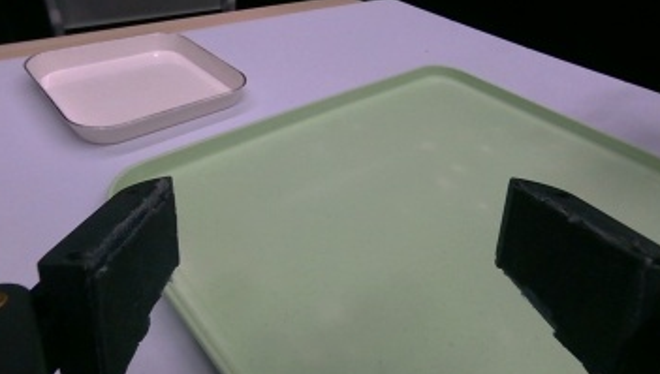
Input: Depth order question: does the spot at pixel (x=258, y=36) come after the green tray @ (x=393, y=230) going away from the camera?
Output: Yep
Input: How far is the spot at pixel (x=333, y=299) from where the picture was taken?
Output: Somewhere near 21.7 centimeters.
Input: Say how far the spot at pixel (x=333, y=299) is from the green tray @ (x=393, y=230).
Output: Estimated: 6.8 centimeters.
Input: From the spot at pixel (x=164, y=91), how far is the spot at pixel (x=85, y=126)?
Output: I get 9.9 centimeters.
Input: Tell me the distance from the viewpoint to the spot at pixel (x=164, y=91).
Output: It's roughly 36.5 centimeters from the lens.
